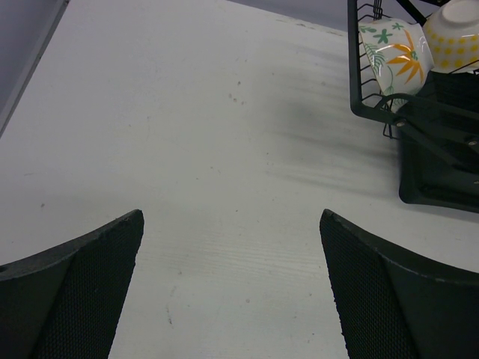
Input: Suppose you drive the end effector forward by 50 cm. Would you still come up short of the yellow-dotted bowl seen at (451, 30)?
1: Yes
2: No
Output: 2
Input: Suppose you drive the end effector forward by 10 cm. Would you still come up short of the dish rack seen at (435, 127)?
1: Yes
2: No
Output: 1
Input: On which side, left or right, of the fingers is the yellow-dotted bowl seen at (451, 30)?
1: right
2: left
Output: 1
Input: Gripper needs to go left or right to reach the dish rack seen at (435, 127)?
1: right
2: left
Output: 1
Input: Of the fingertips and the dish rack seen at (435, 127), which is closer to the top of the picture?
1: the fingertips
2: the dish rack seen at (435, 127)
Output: 2
